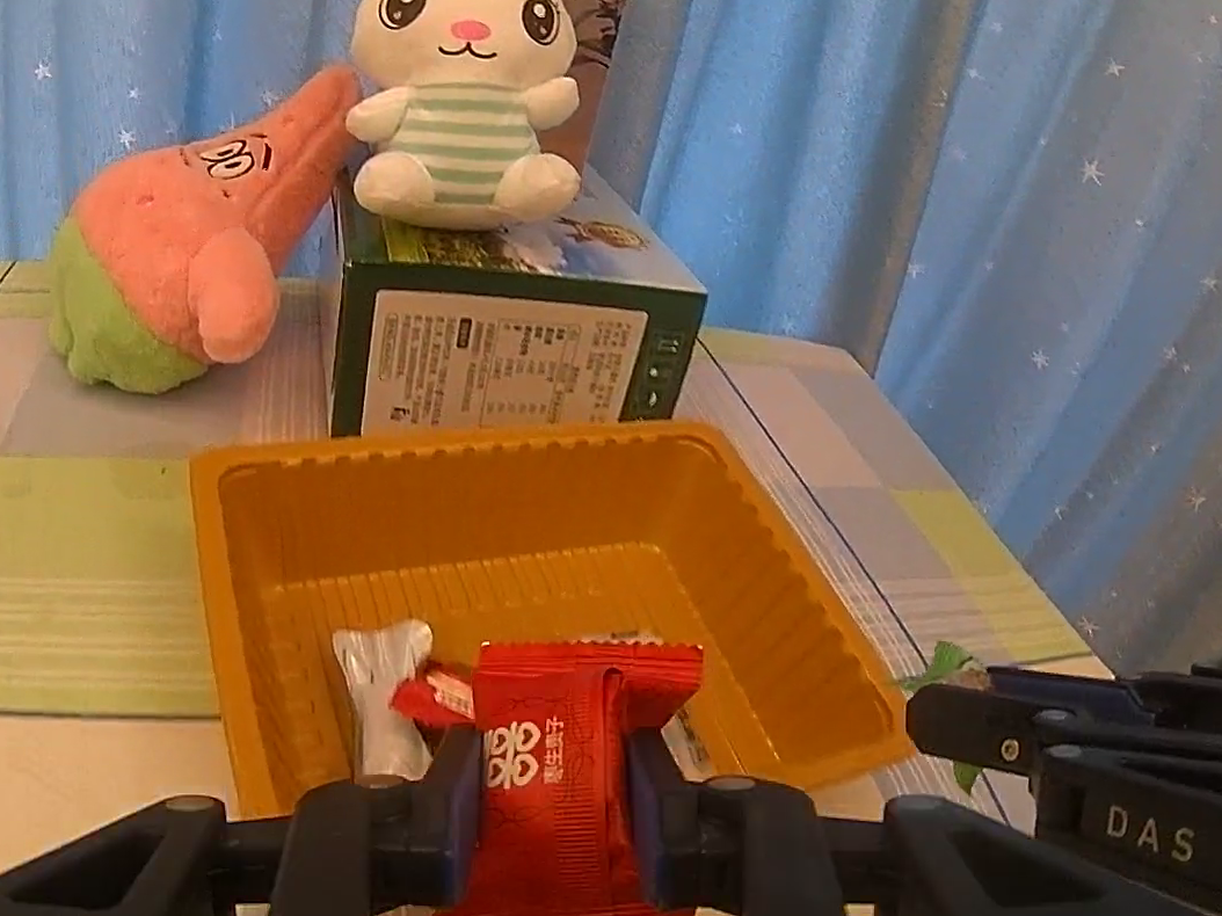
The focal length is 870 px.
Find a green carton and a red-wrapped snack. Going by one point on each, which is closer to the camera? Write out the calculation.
Green carton: at (559, 321), depth ≈ 46.3 cm
Red-wrapped snack: at (553, 709), depth ≈ 14.9 cm
Compare the depths: 14.9 < 46.3
Closer to the camera: red-wrapped snack
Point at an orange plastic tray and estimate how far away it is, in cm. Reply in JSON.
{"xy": [526, 536], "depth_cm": 44.7}
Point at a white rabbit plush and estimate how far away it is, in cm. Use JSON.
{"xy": [468, 43], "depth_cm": 39.3}
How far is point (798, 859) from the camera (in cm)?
8.2
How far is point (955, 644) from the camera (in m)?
0.491
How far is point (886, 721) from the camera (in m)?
0.353
